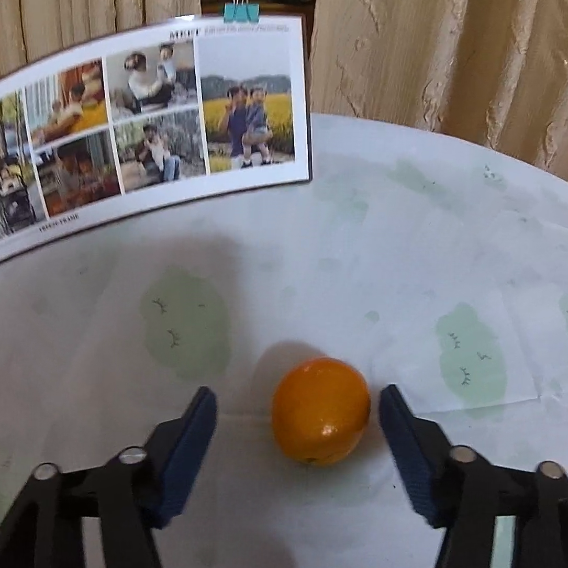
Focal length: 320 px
Input: Let me know the depth of the family photo collage at (191, 112). In m, please. Return JSON.
Output: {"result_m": 0.187}
Input: Any idea how wide the small orange fruit at (322, 401) is (m)? Return JSON.
Output: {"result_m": 0.035}
Input: Measure the straight-line distance from the small orange fruit at (322, 401) to the family photo collage at (191, 112). In m, please. Return JSON.
Output: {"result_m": 0.205}
